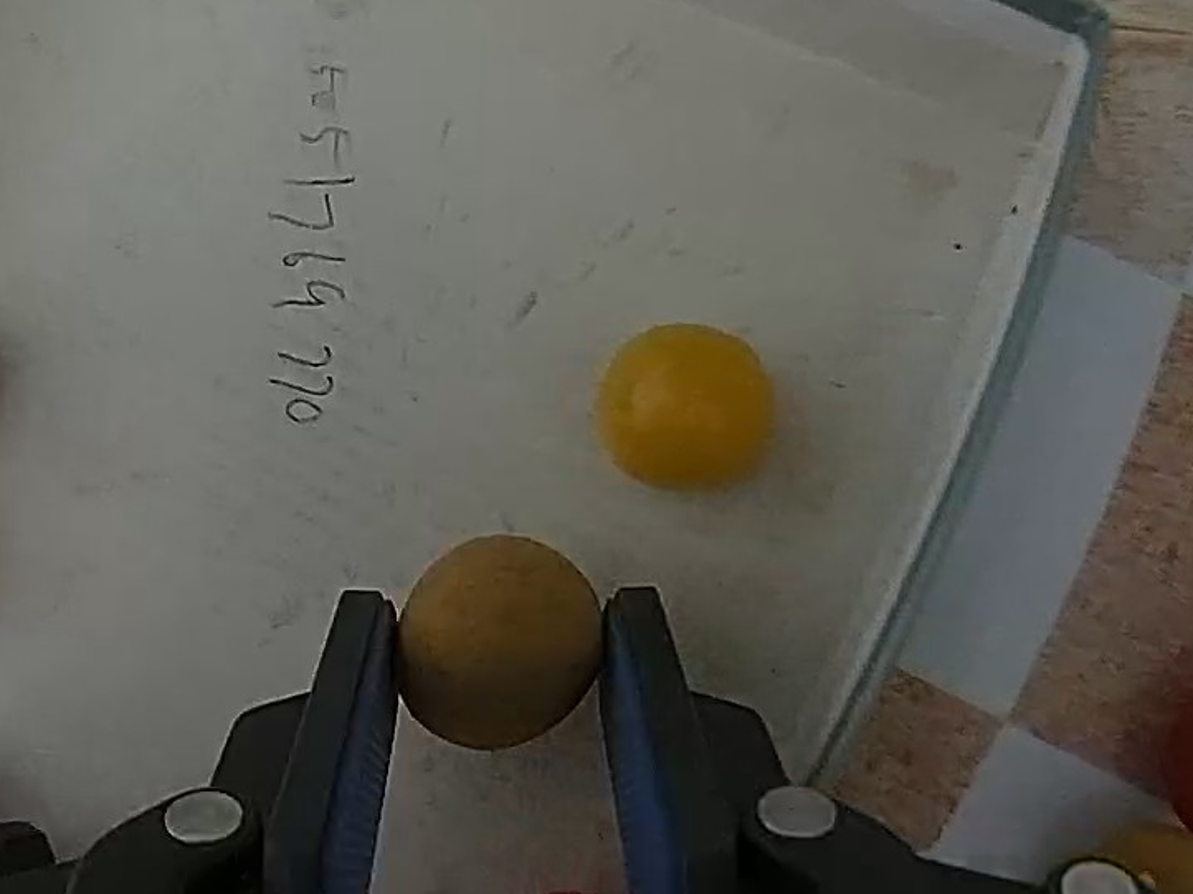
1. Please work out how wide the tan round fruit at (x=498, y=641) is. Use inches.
Close to 0.9 inches.
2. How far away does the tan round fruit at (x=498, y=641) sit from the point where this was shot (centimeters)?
11.0 centimeters.
